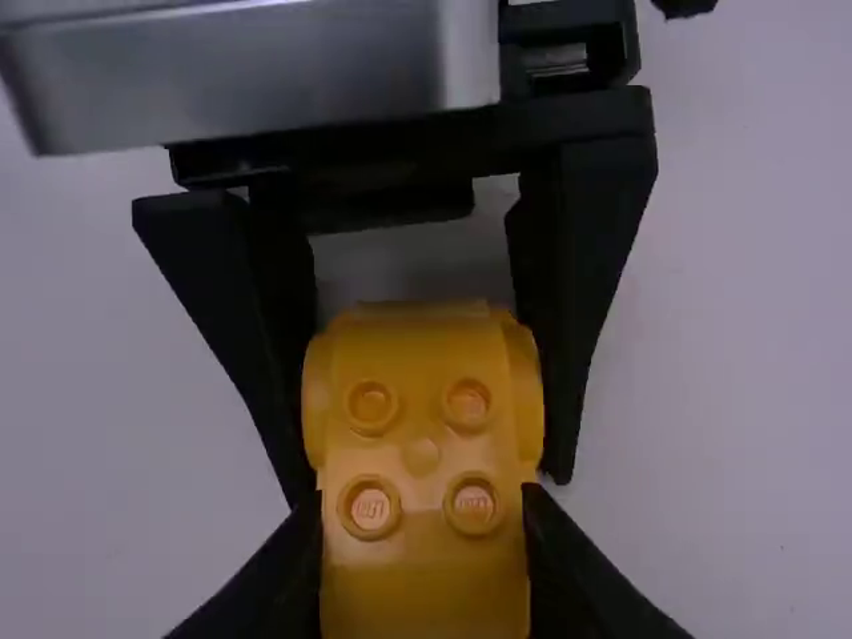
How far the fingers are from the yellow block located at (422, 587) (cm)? approx. 1.6 centimeters
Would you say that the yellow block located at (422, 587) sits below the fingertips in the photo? yes
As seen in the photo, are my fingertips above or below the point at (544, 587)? above
